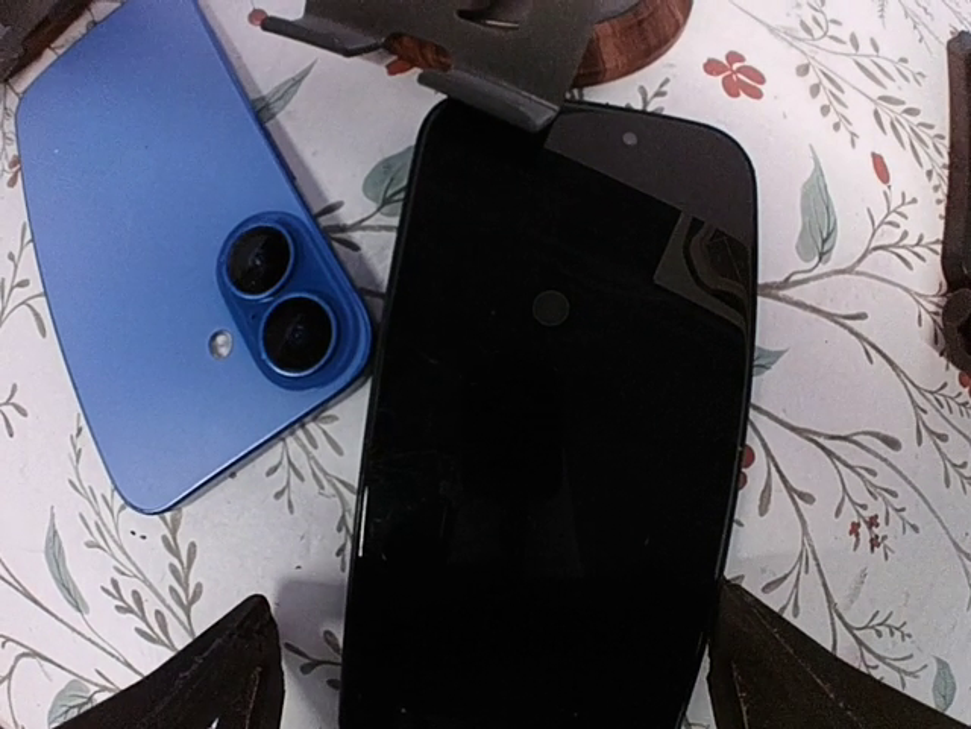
For the arm to point straight at the phone at x=210, y=318, its up/down shift in the gripper's own frame is five centimetres up.
From the hand's current position, the phone at x=210, y=318 is to the left.
